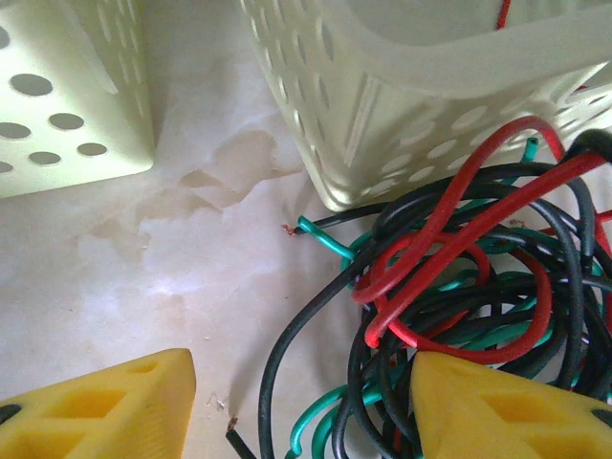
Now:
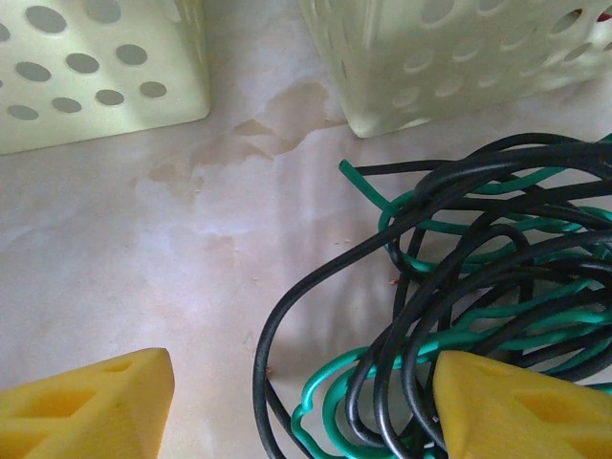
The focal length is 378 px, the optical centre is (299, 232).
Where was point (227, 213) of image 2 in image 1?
[176, 270]
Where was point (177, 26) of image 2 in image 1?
[115, 96]
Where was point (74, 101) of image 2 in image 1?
[3, 163]
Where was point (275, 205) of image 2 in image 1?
[225, 260]
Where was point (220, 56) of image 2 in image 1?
[163, 101]
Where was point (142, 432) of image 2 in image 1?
on the gripper
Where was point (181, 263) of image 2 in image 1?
[129, 326]
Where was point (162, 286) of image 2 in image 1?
[110, 351]
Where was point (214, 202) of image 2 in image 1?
[162, 259]
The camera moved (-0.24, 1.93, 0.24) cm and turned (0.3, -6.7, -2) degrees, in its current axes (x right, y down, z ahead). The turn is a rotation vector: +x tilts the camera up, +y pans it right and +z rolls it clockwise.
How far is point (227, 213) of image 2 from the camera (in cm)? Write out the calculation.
Match in image 1: (176, 270)
Lens distortion: small
With the camera's turn undone = (176, 270) rotated by (-0.3, 6.7, 2) degrees = (222, 267)
Parallax in y = 267 - 213 = 54 px
Pixels from centre = 267 - 232 = 35 px
Depth = (focal length · move down - pixels from centre · move ahead) / parallax = (378 · 1.93 - 35 · 0.24) / 54 = (729.54 - 8.4) / 54 = 721.14 / 54 = 13.4 cm
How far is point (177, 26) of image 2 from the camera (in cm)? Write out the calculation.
Match in image 1: (115, 96)
Lens distortion: small
With the camera's turn undone = (115, 96) rotated by (-0.3, 6.7, 2) degrees = (172, 99)
Parallax in y = 99 - 26 = 73 px
Pixels from centre = 99 - 232 = -133 px
Depth = (focal length · move down - pixels from centre · move ahead) / parallax = (378 · 1.93 - (-133) · 0.24) / 73 = (729.54 - (-31.92)) / 73 = 761.46 / 73 = 10.4 cm
